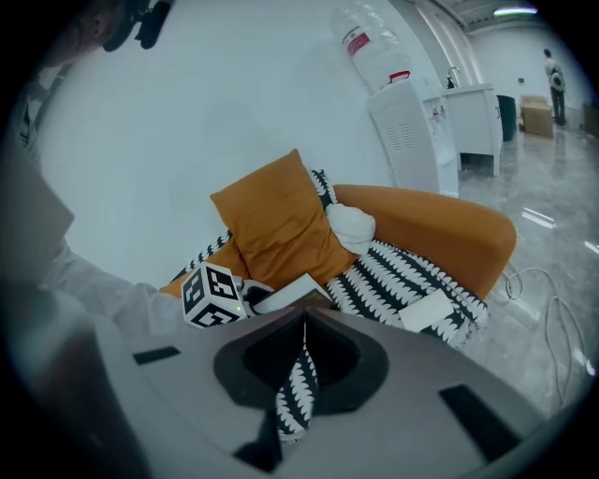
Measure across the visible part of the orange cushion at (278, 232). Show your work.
Actual size: about 32.8 cm
Endpoints: (241, 253), (322, 209)
Apparent size = sqrt((322 - 241)^2 + (253 - 209)^2) = 92 px
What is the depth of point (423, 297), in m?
0.243
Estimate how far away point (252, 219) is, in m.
0.450
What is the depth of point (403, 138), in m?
0.511
